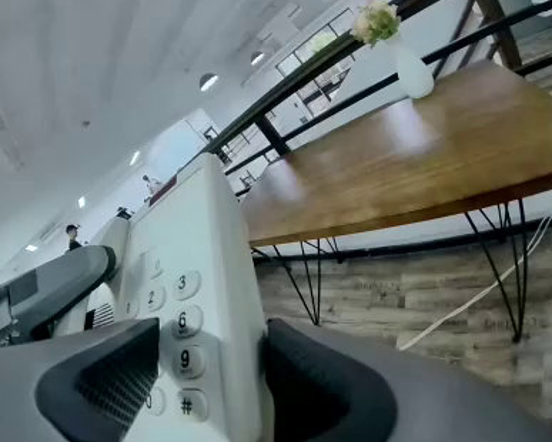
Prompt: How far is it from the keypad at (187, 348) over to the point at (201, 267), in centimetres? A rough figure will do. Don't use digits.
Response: Four centimetres.

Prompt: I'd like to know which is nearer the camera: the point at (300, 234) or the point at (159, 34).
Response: The point at (300, 234).

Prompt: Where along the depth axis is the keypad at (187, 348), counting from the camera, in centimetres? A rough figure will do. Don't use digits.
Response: Eight centimetres.

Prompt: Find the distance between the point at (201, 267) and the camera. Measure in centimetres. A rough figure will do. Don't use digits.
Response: Ten centimetres.

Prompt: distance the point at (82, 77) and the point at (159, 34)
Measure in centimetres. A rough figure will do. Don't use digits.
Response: Two hundred thirteen centimetres.

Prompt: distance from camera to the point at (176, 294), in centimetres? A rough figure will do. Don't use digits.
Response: Ten centimetres.

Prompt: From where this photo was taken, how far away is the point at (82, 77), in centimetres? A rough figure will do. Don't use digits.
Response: Two hundred eighty-eight centimetres.

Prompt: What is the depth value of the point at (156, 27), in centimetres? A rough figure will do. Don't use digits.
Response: Three hundred forty-seven centimetres.

